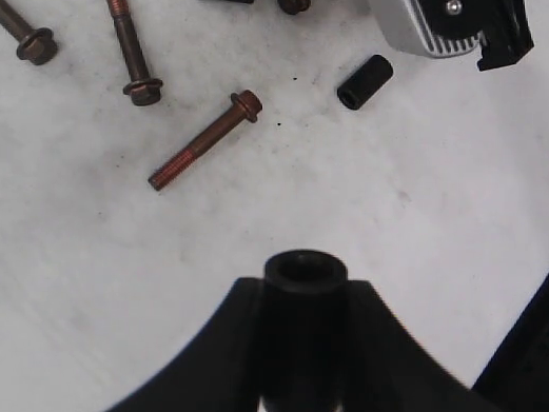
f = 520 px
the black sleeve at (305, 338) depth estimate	10.4cm
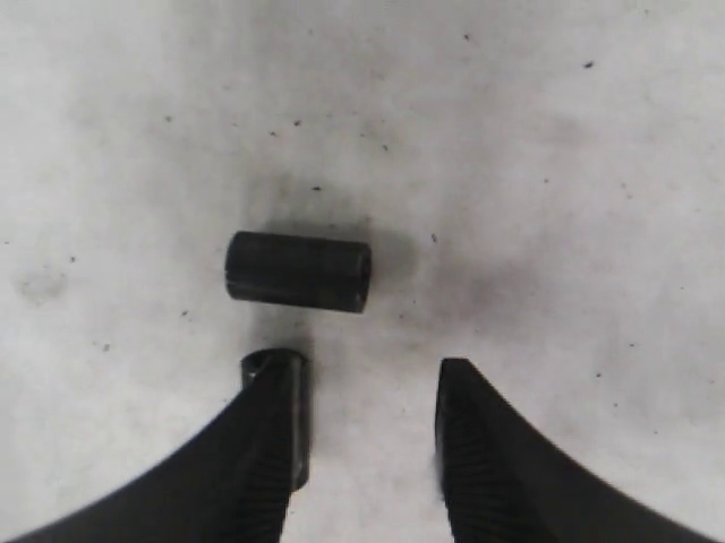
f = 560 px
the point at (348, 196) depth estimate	14.7cm
